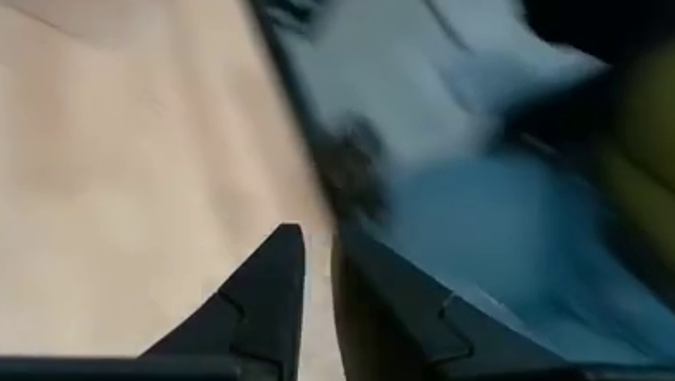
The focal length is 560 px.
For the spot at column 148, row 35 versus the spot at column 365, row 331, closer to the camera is the spot at column 365, row 331.
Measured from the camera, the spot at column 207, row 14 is fifty-three centimetres away.
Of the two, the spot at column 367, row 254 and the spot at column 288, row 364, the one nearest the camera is the spot at column 288, row 364.
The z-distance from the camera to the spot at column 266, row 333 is six centimetres.
